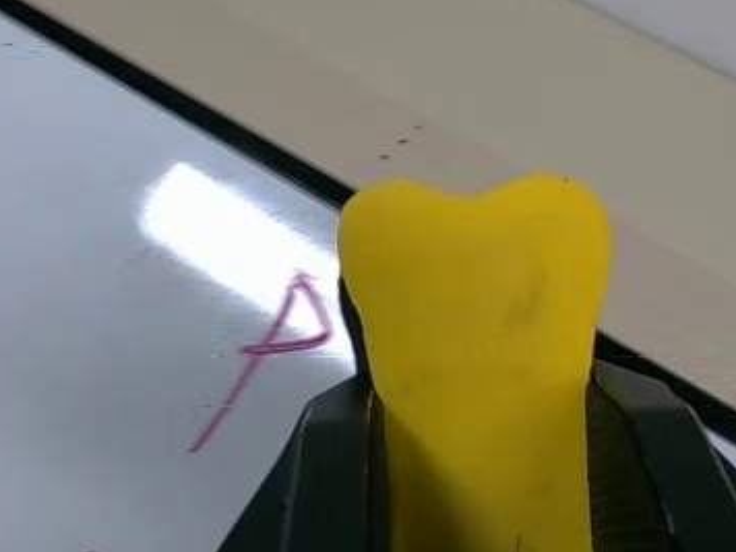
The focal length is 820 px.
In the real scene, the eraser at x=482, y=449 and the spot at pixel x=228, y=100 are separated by 0.093 meters, point to point.
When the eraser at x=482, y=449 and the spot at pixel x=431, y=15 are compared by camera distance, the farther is the spot at pixel x=431, y=15.
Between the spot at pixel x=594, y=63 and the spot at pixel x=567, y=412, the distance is 0.083 meters.
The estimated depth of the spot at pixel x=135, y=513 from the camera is 0.135 meters.
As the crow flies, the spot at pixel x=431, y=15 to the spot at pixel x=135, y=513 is 0.104 meters.
